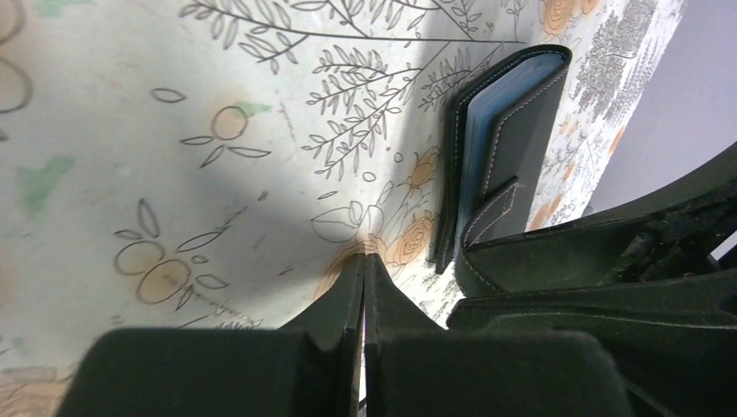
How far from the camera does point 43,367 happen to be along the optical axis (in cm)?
7.9

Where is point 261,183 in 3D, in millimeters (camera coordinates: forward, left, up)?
(99, 29, 8)

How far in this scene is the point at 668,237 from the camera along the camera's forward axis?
0.14 meters

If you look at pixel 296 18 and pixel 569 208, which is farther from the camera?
pixel 569 208

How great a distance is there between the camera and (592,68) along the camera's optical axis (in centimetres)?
26.4

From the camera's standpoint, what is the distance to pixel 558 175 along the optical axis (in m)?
0.33

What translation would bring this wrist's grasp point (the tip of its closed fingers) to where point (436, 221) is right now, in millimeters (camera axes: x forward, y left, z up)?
(40, -36, 14)

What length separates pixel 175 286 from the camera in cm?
9.4

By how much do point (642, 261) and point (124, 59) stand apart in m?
0.18

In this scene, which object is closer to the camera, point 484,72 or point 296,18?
point 296,18

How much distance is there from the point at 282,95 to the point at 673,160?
0.59 meters

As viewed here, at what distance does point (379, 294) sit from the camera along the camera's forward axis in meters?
0.10

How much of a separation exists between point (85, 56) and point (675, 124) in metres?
0.62

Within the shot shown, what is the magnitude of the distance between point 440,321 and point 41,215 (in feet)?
0.80

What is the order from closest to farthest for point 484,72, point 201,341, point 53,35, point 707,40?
point 201,341
point 53,35
point 484,72
point 707,40

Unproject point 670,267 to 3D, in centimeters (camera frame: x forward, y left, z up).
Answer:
(14.2, -11.6, -2.1)

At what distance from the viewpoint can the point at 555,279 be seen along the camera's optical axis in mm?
159

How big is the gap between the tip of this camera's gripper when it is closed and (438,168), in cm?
5.3

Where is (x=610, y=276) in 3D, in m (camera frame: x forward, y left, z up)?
(0.151, -0.098, -0.026)

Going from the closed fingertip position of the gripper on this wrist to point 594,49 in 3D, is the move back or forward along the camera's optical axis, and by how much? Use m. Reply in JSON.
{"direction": "forward", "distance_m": 0.100}

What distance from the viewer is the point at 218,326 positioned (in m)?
0.11

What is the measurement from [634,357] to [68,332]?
141 millimetres

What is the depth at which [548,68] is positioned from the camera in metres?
0.17

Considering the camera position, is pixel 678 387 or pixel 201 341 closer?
pixel 201 341

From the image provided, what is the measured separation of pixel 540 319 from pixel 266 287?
87mm

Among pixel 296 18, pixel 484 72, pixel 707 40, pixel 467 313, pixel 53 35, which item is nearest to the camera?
pixel 53 35

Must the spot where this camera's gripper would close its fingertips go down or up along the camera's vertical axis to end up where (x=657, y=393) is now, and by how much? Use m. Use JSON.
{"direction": "down", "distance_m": 0.032}
